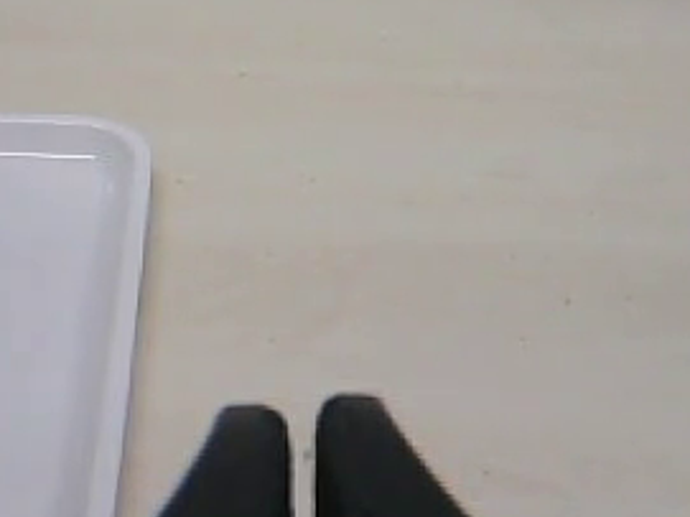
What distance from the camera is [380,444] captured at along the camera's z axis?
0.346ft

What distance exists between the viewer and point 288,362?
41.6 centimetres

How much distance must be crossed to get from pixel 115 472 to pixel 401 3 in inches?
13.41

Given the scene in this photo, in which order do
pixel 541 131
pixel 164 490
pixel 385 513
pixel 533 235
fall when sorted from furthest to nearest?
pixel 541 131
pixel 533 235
pixel 164 490
pixel 385 513

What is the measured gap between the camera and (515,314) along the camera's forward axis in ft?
1.464

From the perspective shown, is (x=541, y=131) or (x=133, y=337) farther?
(x=541, y=131)

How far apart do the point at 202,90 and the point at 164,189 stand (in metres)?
0.079

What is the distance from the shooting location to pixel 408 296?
448 mm

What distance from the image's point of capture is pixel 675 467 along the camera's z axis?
0.397m

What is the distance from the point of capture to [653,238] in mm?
491

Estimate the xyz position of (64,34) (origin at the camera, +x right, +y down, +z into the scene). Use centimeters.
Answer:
(-13.1, -10.5, 57.7)

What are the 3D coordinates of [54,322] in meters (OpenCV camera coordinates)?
(-0.098, 0.022, 0.419)

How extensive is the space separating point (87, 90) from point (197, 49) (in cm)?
6.2

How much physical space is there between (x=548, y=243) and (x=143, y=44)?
0.216 metres

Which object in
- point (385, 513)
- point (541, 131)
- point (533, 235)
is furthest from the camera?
point (541, 131)

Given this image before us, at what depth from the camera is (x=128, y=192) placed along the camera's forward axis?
46.8 centimetres

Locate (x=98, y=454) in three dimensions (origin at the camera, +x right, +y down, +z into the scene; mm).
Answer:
(-73, 58, 371)

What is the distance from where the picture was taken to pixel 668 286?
1.533ft

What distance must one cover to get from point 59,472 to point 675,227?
0.258 meters

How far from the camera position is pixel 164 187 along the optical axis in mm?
487

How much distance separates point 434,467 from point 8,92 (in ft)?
0.864

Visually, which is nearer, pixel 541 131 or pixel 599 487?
pixel 599 487

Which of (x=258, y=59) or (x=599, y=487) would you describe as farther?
(x=258, y=59)
